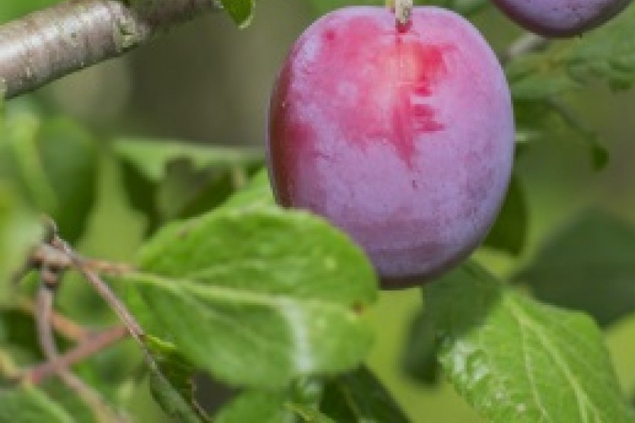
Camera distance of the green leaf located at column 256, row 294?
38.1 centimeters
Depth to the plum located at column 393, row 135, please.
41.3 centimeters
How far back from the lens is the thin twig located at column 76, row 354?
41.1 centimeters
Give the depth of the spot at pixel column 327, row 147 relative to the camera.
41.6 centimeters
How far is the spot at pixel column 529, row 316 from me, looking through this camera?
50.8 centimeters
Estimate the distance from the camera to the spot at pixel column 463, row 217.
42.1 centimeters
